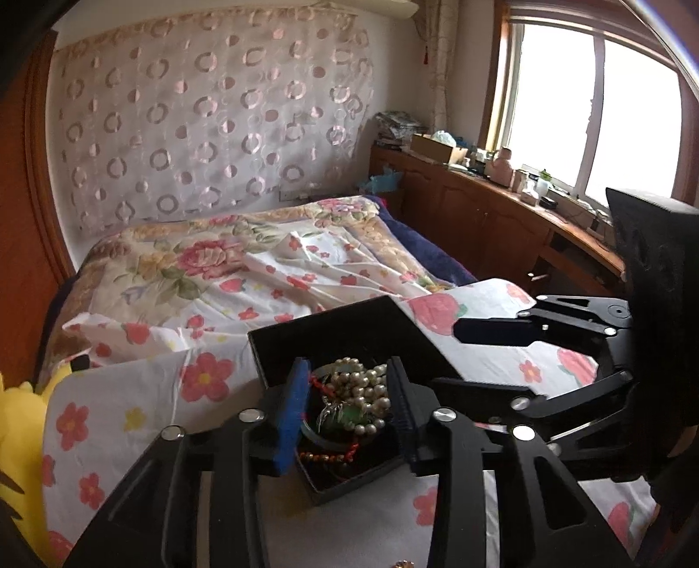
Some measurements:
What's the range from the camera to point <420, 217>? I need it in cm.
172.3 centimeters

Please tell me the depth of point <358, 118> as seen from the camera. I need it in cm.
171.0 centimeters

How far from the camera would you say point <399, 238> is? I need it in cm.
109.1 centimeters

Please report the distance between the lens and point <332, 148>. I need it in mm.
1783 millimeters

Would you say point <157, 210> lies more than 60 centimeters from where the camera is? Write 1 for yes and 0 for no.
1

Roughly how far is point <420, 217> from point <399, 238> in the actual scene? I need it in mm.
749 millimeters

